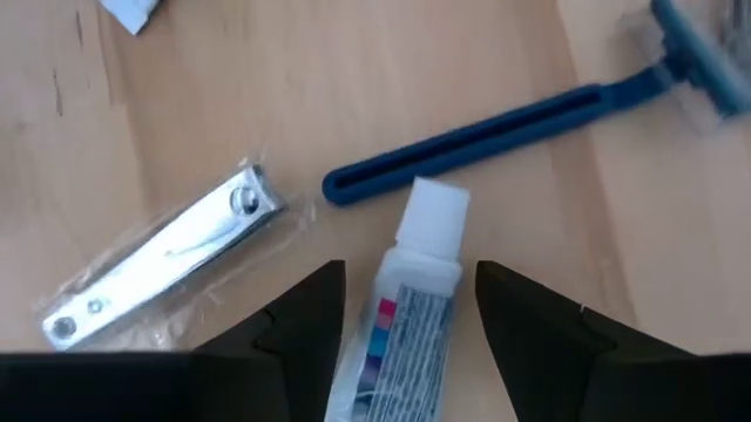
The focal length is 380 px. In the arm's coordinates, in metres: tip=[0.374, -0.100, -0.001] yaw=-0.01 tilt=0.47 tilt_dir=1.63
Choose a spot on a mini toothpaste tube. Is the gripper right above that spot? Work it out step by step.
Mini toothpaste tube: at (411, 311)
Going straight down, the gripper lands at: (413, 280)
Gap right in the image ≈ -0.002 m
Gap up in the image ≈ -0.007 m
Image right, in the arm's axes = (cos(yaw), sin(yaw)) = (cos(-0.01), sin(-0.01)) = (1.000, -0.010)
Image up, in the arm's axes = (-sin(yaw), cos(yaw)) = (0.010, 1.000)
Move = gap right * image right + gap up * image up = -0.002 * (1.000, -0.010) + (-0.007) * (0.010, 1.000) = (-0.002, -0.007) m
Goal = tip + move = (0.374, -0.100) + (-0.002, -0.007) = (0.372, -0.107) m
Distance to move = sqrt((-0.002)^2 + (-0.007)^2) = 0.007 m
Lined up (within 0.02 m)? 0.007 < 0.02, so yes
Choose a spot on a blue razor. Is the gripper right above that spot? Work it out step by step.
Blue razor: at (528, 117)
Going straight down, the gripper lands at: (413, 280)
Gap right in the image ≈ 0.034 m
Gap up in the image ≈ 0.046 m
Image right, in the arm's axes = (cos(yaw), sin(yaw)) = (cos(-0.01), sin(-0.01)) = (1.000, -0.010)
Image up, in the arm's axes = (-sin(yaw), cos(yaw)) = (0.010, 1.000)
Move = gap right * image right + gap up * image up = 0.034 * (1.000, -0.010) + 0.046 * (0.010, 1.000) = (0.034, 0.046) m
Goal = tip + move = (0.374, -0.100) + (0.034, 0.046) = (0.408, -0.054) m
Distance to move = sqrt(0.034^2 + 0.046^2) = 0.057 m
Lined up (within 0.02 m)? 0.057 >= 0.02, so no
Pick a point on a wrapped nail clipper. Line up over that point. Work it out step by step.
Wrapped nail clipper: at (164, 271)
Going straight down, the gripper lands at: (413, 280)
Gap right in the image ≈ -0.069 m
Gap up in the image ≈ 0.003 m
Image right, in the arm's axes = (cos(yaw), sin(yaw)) = (cos(-0.01), sin(-0.01)) = (1.000, -0.010)
Image up, in the arm's axes = (-sin(yaw), cos(yaw)) = (0.010, 1.000)
Move = gap right * image right + gap up * image up = -0.069 * (1.000, -0.010) + 0.003 * (0.010, 1.000) = (-0.069, 0.004) m
Goal = tip + move = (0.374, -0.100) + (-0.069, 0.004) = (0.305, -0.096) m
Distance to move = sqrt((-0.069)^2 + 0.004^2) = 0.069 m
Lined up before the move (within 0.02 m)? 0.069 >= 0.02, so no
